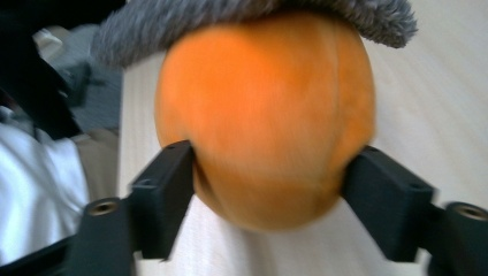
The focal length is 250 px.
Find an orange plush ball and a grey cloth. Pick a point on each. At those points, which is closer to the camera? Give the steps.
Orange plush ball: pixel (265, 94), depth: about 7.8 cm
Grey cloth: pixel (140, 30), depth: about 10.7 cm
Comparison: 7.8 < 10.7
Closer: orange plush ball
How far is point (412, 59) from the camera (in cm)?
25.0
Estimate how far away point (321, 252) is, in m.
0.166
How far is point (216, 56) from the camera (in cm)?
8.6
